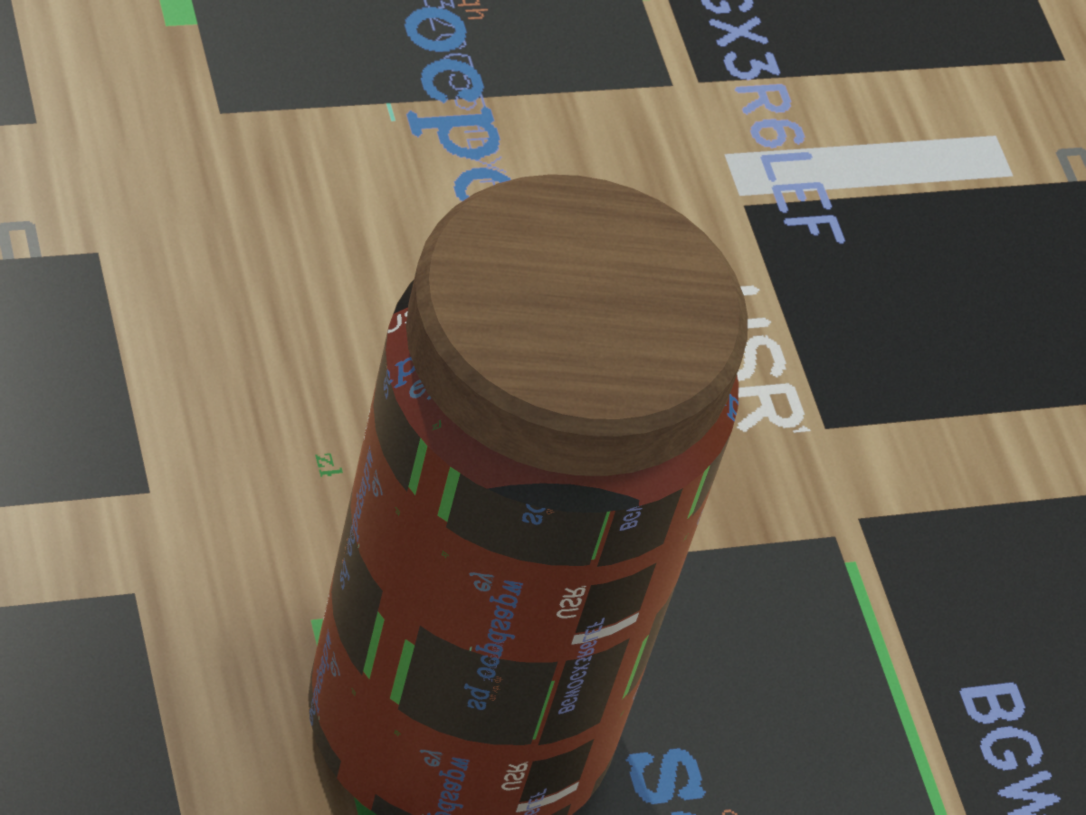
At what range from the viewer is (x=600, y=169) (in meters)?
0.764

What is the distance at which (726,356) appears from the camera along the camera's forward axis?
55.5cm

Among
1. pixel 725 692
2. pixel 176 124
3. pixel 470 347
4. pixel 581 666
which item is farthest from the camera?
pixel 176 124

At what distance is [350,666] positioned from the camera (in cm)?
61.8

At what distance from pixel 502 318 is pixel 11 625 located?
0.158 meters

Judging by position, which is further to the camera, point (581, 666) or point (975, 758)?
point (975, 758)

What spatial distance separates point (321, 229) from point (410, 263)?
2.1 centimetres

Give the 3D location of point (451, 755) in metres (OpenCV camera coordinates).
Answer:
(-0.017, 0.065, 0.616)

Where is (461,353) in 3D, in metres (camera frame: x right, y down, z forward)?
(-0.014, -0.009, 0.545)

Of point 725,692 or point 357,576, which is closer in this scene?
point 357,576

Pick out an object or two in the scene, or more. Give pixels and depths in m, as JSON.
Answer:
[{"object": "jar", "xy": [524, 497], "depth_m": 0.554}]

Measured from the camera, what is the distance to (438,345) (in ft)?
1.795

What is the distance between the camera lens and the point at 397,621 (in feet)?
1.951

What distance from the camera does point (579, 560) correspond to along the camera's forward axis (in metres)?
0.566

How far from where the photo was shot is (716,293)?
1.848 feet

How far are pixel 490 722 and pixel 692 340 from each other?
0.092m

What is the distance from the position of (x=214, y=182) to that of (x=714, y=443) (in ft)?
0.689

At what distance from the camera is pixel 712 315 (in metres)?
0.560
